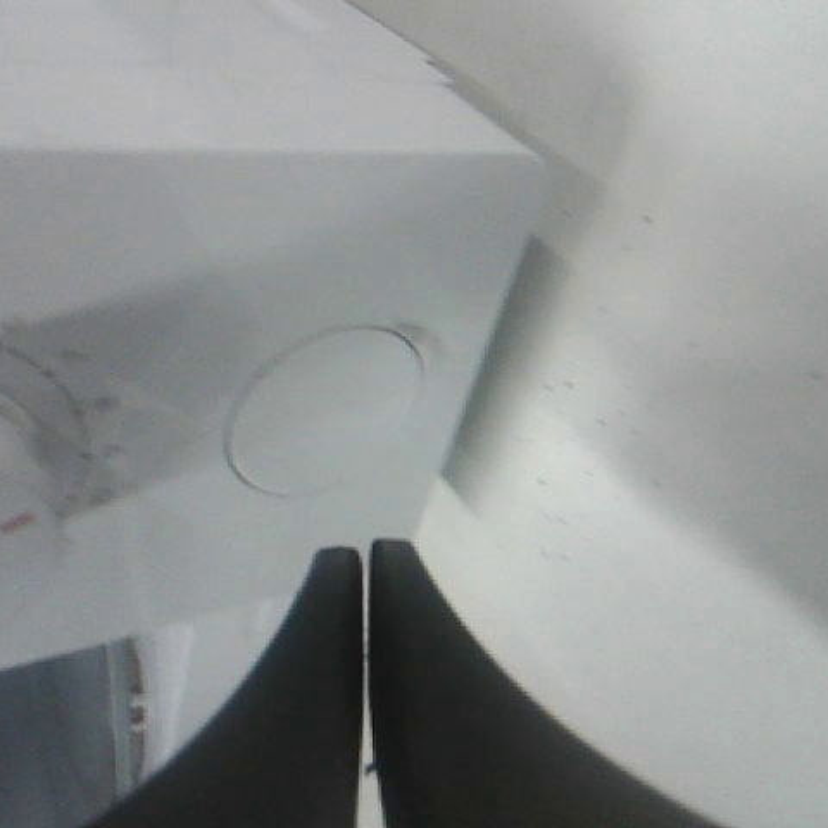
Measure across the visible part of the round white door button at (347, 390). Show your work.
Actual span ≈ 3.5 cm
Opposite edges: (248, 484), (404, 338)
Apparent span = sqrt((404 - 248)^2 + (484 - 338)^2) = 214 px
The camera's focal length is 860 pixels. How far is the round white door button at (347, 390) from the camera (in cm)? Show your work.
Depth = focal length * actual span / apparent span = 860 * 3.5 / 214 = 14.1 cm
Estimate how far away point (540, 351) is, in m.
0.16
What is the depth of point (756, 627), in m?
0.12
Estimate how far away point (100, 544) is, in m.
0.13
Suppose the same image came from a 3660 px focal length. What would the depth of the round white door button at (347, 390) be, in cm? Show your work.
Depth = focal length * actual span / apparent span = 3660 * 3.5 / 214 = 59.9 cm
